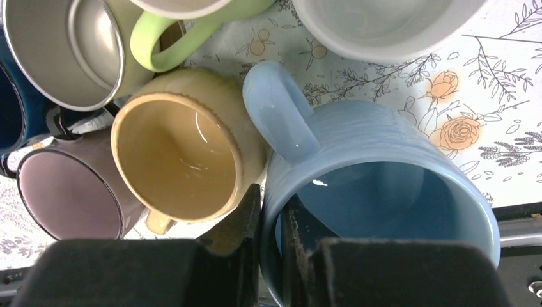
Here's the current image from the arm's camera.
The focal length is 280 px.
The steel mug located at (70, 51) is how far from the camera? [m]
Close to 0.196 m.
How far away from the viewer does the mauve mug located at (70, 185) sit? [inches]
9.3 in.
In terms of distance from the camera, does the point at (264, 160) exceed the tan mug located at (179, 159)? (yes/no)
no
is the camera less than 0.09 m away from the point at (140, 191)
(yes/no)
no
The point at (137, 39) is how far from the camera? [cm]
Estimated at 14.1 cm.
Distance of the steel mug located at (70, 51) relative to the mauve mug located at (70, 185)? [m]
roughly 0.112 m
